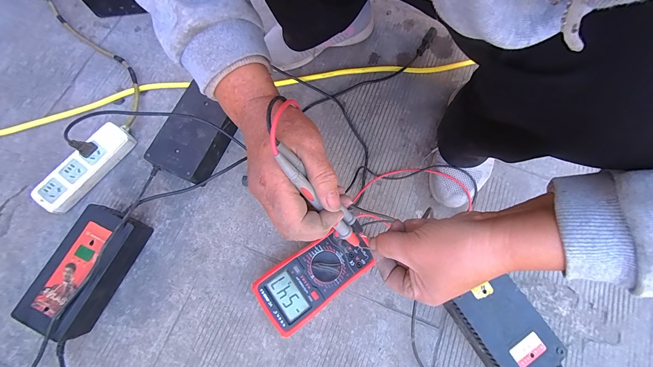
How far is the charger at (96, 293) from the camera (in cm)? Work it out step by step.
Edge pixels: (120, 212), (39, 333)
Physical span ≈ 22.0 cm
Span in the image = sqrt((120 - 39)^2 + (333 - 212)^2) = 146 px
Focal length ≈ 280 px
Depth = focal length * physical span / span in the image = 280 * 22.0 / 146 = 42.2 cm
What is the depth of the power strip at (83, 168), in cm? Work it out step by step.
Edge pixels: (42, 207), (126, 130)
Physical span ≈ 19.5 cm
Span in the image = sqrt((126 - 42)^2 + (207 - 130)^2) = 114 px
Depth = focal length * physical span / span in the image = 280 * 19.5 / 114 = 47.9 cm
